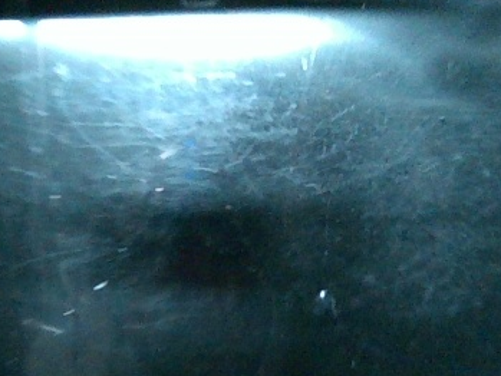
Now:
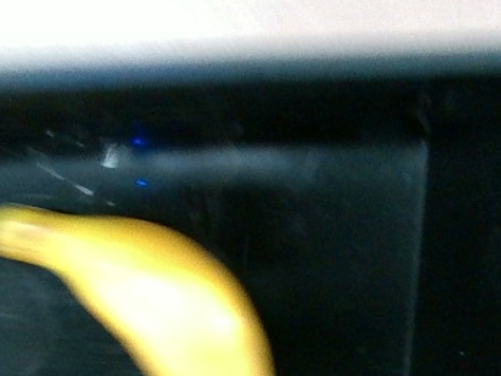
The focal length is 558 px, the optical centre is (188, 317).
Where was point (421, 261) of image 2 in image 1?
out of view
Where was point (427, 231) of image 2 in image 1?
out of view
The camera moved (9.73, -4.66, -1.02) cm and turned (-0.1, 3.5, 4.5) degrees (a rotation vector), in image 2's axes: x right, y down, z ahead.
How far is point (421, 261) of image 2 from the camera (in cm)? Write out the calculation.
Same point in image 1: out of view, so can't triangulate
Estimated depth ≈ 21.1 cm
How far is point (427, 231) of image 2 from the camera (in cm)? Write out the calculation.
Same point in image 1: out of view, so can't triangulate
Estimated depth ≈ 20.6 cm
